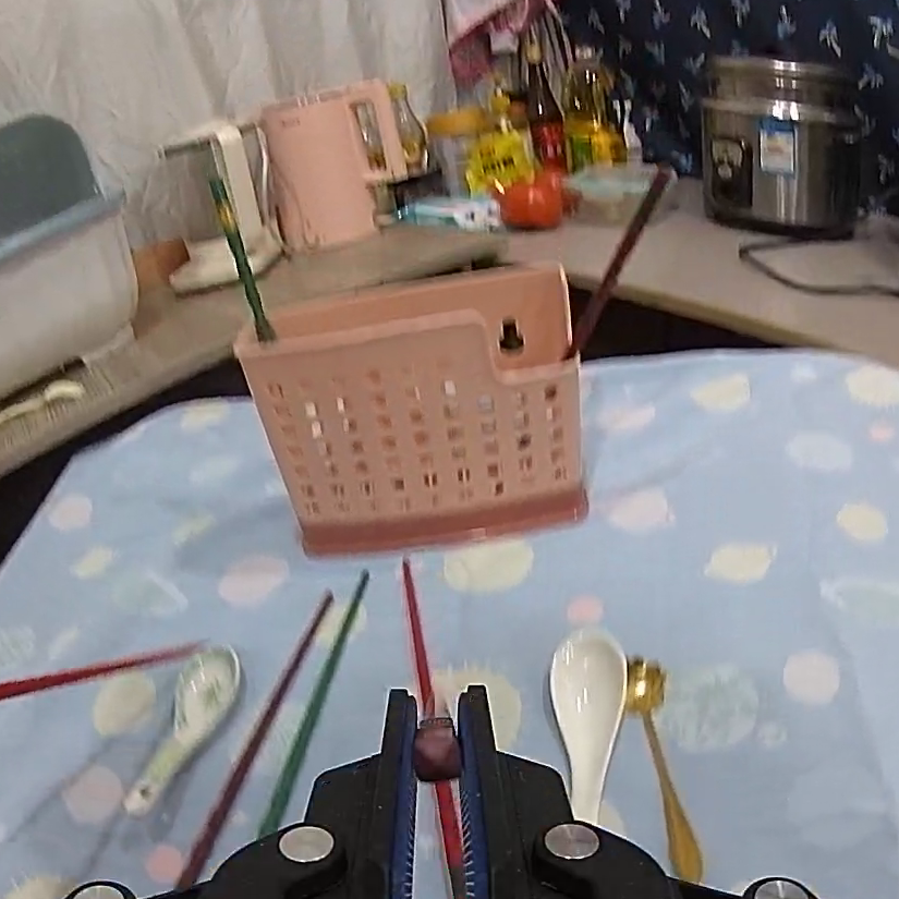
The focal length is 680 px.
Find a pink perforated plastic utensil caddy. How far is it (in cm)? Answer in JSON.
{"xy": [420, 415], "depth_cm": 37.3}
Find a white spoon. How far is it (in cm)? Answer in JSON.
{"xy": [207, 687], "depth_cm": 36.1}
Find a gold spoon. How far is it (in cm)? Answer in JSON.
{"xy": [643, 671], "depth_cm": 31.2}
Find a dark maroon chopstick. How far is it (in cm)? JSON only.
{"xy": [631, 229], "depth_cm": 31.4}
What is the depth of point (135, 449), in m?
0.579
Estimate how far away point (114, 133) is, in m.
0.766
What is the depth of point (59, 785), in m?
0.321
